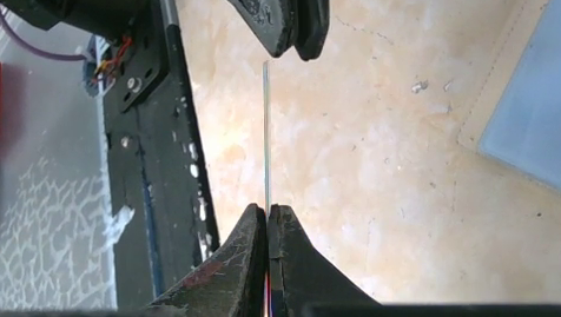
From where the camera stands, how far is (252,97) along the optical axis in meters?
0.341

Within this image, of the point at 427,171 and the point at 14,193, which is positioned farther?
the point at 14,193

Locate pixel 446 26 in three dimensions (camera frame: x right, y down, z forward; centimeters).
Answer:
(8.0, -6.4, 24.3)

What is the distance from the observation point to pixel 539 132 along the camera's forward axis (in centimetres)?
19.5

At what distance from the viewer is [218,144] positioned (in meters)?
0.357

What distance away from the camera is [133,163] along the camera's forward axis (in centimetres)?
42.9

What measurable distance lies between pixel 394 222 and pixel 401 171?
0.025 m

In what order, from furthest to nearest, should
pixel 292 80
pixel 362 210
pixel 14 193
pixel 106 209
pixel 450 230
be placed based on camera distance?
1. pixel 14 193
2. pixel 106 209
3. pixel 292 80
4. pixel 362 210
5. pixel 450 230

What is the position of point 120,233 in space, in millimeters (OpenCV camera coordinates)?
(-131, 62, 420)

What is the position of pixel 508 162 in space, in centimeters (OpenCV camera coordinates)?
(9.1, 0.1, 20.2)

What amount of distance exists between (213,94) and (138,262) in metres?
0.141

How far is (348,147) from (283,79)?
0.074 metres

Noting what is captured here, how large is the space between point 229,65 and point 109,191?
17.0 centimetres

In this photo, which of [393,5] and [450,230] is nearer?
[450,230]

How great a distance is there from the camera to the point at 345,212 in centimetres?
26.6

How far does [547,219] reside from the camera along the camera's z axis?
19.5 centimetres

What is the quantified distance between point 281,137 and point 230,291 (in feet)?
0.757

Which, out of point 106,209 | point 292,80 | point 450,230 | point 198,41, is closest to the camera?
point 450,230

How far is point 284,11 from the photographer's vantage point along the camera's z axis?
131 millimetres

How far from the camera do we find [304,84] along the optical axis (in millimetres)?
307

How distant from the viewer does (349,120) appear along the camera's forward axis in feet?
0.905

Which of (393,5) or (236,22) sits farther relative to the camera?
(236,22)

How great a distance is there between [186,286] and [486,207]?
0.162 meters
